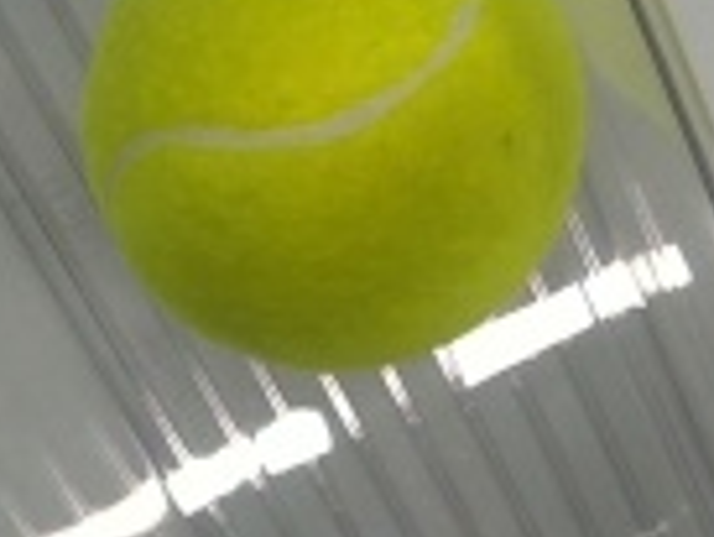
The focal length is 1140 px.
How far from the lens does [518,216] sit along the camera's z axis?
134 millimetres

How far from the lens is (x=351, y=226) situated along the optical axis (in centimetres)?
12.7

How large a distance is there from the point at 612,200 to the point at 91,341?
0.309 ft

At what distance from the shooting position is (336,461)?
0.678 feet

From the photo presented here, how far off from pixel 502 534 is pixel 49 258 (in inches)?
3.83

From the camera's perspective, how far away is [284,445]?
0.675 ft

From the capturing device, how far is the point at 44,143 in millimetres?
190

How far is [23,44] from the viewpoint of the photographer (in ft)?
0.608

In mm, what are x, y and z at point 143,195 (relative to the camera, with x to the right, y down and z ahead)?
(-25, -9, 133)

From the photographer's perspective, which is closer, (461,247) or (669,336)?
(461,247)

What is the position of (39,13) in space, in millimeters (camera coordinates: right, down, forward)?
(-52, -42, 184)

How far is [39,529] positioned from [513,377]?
0.302 ft

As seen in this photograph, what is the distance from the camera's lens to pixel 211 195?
12.8 centimetres

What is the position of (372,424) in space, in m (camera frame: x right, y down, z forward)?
(0.003, 0.028, 0.205)

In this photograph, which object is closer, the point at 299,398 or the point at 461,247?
the point at 461,247

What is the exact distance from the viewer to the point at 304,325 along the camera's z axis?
5.34 inches

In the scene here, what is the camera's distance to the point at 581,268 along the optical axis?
7.87 inches

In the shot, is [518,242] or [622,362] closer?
[518,242]

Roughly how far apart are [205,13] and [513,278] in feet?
0.160

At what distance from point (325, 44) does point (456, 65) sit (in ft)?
0.047

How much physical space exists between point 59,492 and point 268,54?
0.113m
